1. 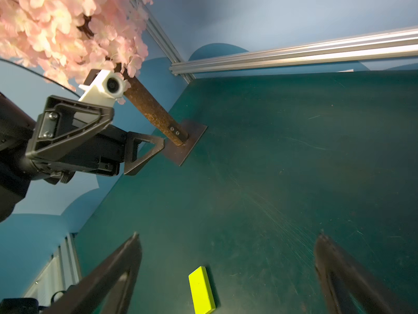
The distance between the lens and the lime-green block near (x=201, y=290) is 30.6 cm.
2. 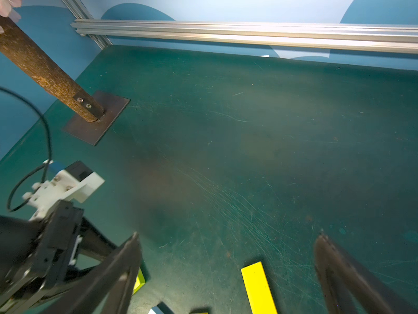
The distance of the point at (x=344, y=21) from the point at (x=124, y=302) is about 50.3 cm.
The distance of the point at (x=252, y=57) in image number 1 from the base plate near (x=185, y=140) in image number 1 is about 30.4 cm.
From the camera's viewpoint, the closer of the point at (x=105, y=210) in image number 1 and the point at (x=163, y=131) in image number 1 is the point at (x=163, y=131) in image number 1.
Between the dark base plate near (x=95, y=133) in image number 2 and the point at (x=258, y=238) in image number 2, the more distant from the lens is the dark base plate near (x=95, y=133) in image number 2.
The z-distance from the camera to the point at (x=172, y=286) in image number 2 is 28.0 cm.
